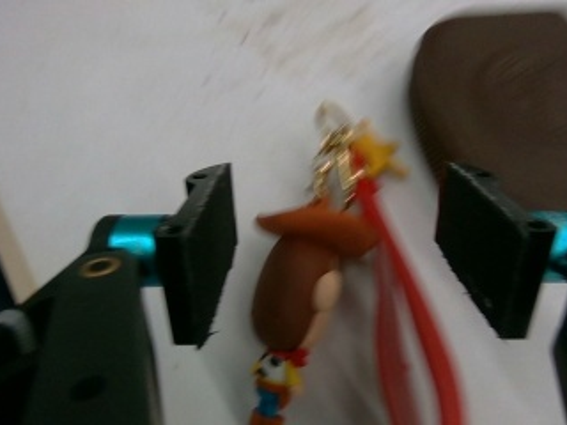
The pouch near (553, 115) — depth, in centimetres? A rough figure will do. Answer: 13 centimetres
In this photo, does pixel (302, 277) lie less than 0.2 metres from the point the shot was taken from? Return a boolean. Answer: true
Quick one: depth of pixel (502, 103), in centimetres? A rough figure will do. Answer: 13 centimetres
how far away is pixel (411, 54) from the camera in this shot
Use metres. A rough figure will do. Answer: 0.19 metres
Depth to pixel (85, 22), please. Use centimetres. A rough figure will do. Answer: 23 centimetres
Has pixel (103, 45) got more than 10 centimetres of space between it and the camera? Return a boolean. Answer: true
